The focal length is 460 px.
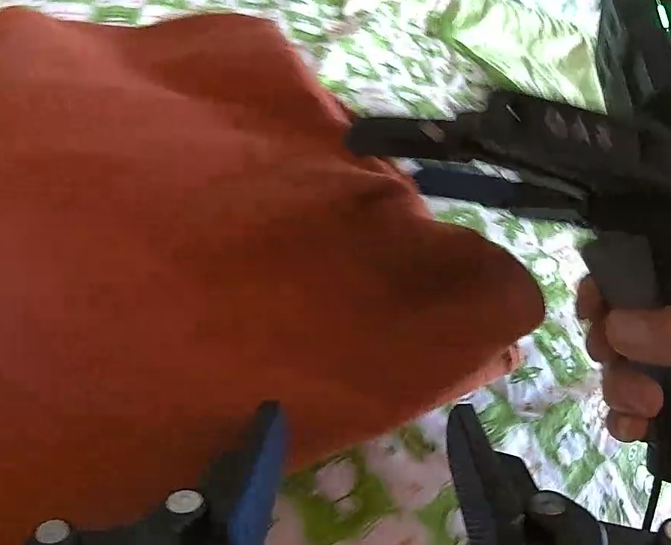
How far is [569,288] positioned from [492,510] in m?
0.261

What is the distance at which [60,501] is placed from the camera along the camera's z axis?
0.104 meters

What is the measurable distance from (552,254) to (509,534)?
285 millimetres

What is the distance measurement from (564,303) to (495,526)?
0.246 meters

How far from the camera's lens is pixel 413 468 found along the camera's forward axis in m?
0.174

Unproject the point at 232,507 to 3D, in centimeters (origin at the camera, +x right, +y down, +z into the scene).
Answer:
(-2.0, 4.3, 7.7)

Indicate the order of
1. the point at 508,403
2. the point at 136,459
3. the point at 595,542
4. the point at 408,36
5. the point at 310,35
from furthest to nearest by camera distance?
the point at 408,36
the point at 310,35
the point at 508,403
the point at 136,459
the point at 595,542

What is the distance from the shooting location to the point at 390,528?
155 millimetres

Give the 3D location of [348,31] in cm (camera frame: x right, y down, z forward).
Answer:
(1.0, -22.7, 39.7)

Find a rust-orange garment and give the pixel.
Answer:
(166, 257)

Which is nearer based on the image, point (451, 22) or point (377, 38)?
point (377, 38)

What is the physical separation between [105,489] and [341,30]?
1.347 feet

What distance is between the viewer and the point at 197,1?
1.117 feet

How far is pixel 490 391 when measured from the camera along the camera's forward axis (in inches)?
8.46

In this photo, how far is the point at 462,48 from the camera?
509 millimetres

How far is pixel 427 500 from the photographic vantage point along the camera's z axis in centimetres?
16.7

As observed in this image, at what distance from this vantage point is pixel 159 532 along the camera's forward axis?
2.66 inches
